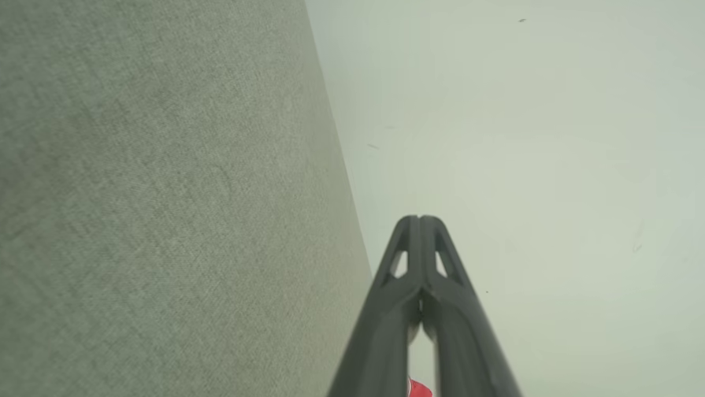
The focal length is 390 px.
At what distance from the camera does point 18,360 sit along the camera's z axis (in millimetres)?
131

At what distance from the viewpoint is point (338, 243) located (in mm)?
422

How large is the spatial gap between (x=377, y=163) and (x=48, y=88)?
57.8cm

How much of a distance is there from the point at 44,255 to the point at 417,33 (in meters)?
0.528

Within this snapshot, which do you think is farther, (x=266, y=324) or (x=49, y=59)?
(x=266, y=324)

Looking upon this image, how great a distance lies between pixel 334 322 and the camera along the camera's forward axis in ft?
1.280

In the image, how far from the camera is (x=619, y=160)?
58.4 cm

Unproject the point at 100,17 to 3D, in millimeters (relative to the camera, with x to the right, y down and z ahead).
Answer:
(-96, -69, 154)

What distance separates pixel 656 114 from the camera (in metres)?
0.531

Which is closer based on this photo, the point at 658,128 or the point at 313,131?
the point at 313,131

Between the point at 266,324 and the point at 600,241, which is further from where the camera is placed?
the point at 600,241

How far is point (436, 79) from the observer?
58.4cm

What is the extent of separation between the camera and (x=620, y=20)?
1.578 ft

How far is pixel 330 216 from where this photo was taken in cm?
39.9

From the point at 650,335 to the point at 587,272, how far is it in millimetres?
248

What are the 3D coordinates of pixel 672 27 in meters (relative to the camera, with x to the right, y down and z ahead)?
(0.445, -0.239, 0.466)

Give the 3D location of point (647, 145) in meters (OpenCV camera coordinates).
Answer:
(0.477, -0.086, 0.559)

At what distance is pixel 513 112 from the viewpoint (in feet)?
1.931

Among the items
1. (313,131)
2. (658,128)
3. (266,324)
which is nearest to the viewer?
(266,324)

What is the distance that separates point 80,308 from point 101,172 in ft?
0.164

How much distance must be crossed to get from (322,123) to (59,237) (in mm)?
275

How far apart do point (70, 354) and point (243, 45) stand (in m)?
0.185

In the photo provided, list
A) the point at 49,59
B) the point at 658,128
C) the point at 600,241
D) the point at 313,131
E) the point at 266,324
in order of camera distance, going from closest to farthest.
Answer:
the point at 49,59
the point at 266,324
the point at 313,131
the point at 658,128
the point at 600,241
